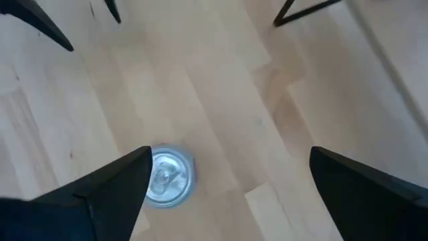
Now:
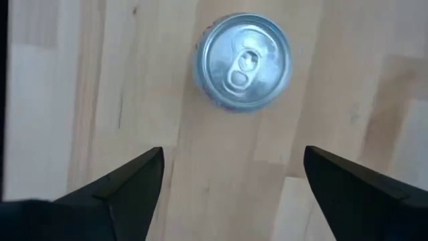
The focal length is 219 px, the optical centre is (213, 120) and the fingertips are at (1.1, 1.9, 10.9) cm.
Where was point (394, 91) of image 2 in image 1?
[273, 88]
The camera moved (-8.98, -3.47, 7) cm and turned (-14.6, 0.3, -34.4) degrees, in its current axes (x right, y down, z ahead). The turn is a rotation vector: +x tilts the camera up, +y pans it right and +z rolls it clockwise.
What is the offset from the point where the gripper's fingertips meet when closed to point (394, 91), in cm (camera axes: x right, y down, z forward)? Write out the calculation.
Same point in image 1: (273, 88)
Lens distortion: small
Corrected for the turn = (273, 88) rotated by (14.6, -0.3, 34.4) degrees = (299, 74)
Disparity in x = 299 - 394 = -95 px
Pixels from centre = 299 - 213 = 86 px
Depth = (focal length * move right - pixels from centre * move ahead) / disparity = (219 * (-8.98) - 86 * 7) / (-95) = (-1966.62 - 602) / (-95) = -2568.62 / (-95) = 27.0 cm
Right of the camera ≈ 22.7 cm
Down from the camera ≈ -3.7 cm
Offset = (right, down, depth) - fingertips = (22.7, -3.7, 27.0) - (1.1, 1.9, 10.9) = (21.6, -5.6, 16.1) cm
If I closed now, would that point be between the fingertips? no
